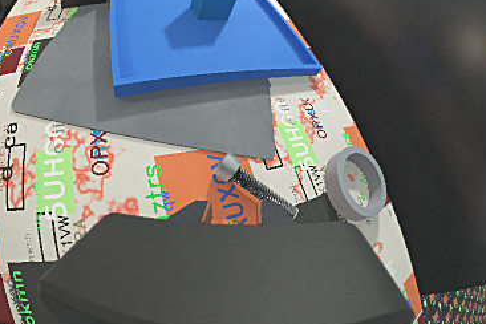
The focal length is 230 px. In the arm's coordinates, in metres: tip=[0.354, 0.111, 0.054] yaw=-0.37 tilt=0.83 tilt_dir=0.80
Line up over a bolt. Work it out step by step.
Bolt: at (251, 183)
Where the gripper would land, going straight down: (206, 224)
Error right in the image ≈ 0.036 m
Error up in the image ≈ 0.038 m
Image right, in the arm's axes = (cos(yaw), sin(yaw)) = (cos(-0.37), sin(-0.37)) = (0.932, -0.362)
Image up, in the arm's axes = (-sin(yaw), cos(yaw)) = (0.362, 0.932)
Move = error right * image right + error up * image up = 0.036 * (0.932, -0.362) + 0.038 * (0.362, 0.932) = (0.047, 0.022) m
New position = tip + move = (0.354, 0.111) + (0.047, 0.022) = (0.401, 0.133) m
Distance to move = sqrt(0.047^2 + 0.022^2) = 0.052 m
Lined up before the move (within 0.02 m)? 0.052 >= 0.02, so no
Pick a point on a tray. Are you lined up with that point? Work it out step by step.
Tray: at (190, 41)
Where the gripper would land, going straight down: (206, 224)
Error right in the image ≈ -0.051 m
Error up in the image ≈ 0.222 m
Image right, in the arm's axes = (cos(yaw), sin(yaw)) = (cos(-0.37), sin(-0.37)) = (0.932, -0.362)
Image up, in the arm's axes = (-sin(yaw), cos(yaw)) = (0.362, 0.932)
Move = error right * image right + error up * image up = -0.051 * (0.932, -0.362) + 0.222 * (0.362, 0.932) = (0.033, 0.225) m
New position = tip + move = (0.354, 0.111) + (0.033, 0.225) = (0.387, 0.336) m
Distance to move = sqrt(0.033^2 + 0.225^2) = 0.227 m
Lined up (within 0.02 m)? 0.227 >= 0.02, so no
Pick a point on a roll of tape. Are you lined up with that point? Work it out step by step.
Roll of tape: at (339, 187)
Where the gripper would land, going straight down: (206, 224)
Error right in the image ≈ 0.141 m
Error up in the image ≈ 0.044 m
Image right, in the arm's axes = (cos(yaw), sin(yaw)) = (cos(-0.37), sin(-0.37)) = (0.932, -0.362)
Image up, in the arm's axes = (-sin(yaw), cos(yaw)) = (0.362, 0.932)
Move = error right * image right + error up * image up = 0.141 * (0.932, -0.362) + 0.044 * (0.362, 0.932) = (0.147, -0.010) m
New position = tip + move = (0.354, 0.111) + (0.147, -0.010) = (0.501, 0.101) m
Distance to move = sqrt(0.147^2 + (-0.010)^2) = 0.147 m
Lined up (within 0.02 m)? 0.147 >= 0.02, so no
